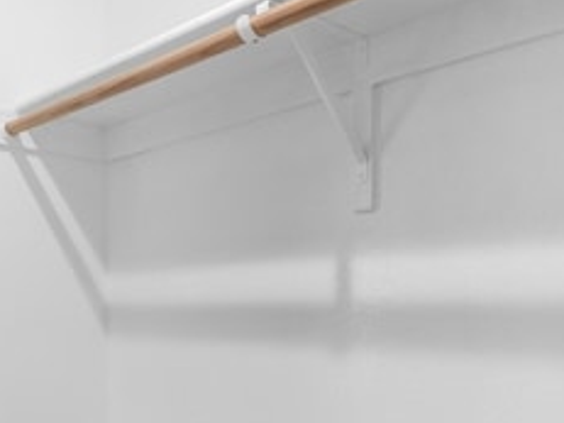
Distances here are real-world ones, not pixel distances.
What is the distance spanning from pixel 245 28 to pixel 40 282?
857 mm

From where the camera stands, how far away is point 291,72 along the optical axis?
1486 millimetres

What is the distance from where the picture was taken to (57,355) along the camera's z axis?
1.68 m

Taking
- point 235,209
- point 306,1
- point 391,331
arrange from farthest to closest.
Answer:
point 235,209
point 391,331
point 306,1

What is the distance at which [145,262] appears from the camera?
174cm

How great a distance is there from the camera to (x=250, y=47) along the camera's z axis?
1.36m

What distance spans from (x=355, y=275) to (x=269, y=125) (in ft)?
1.20

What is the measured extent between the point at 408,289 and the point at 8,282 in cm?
90

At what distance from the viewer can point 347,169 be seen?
4.59ft

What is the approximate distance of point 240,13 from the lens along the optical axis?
1197 mm

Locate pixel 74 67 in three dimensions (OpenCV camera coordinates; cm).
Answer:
(-53, -36, 185)

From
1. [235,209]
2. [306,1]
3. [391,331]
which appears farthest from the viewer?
[235,209]

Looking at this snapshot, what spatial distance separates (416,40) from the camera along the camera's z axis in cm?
134

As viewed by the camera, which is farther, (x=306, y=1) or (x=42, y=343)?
(x=42, y=343)

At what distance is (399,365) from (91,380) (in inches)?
32.6

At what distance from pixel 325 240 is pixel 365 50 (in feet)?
1.11

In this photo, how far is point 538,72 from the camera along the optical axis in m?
1.22

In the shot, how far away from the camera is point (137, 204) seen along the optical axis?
1.78m

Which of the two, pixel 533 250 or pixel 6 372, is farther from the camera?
pixel 6 372

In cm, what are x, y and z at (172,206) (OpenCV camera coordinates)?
(-26, -1, 170)

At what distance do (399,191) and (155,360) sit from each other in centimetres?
72

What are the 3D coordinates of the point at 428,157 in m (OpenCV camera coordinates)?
(0.23, -0.08, 1.31)

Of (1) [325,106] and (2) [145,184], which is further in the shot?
(2) [145,184]
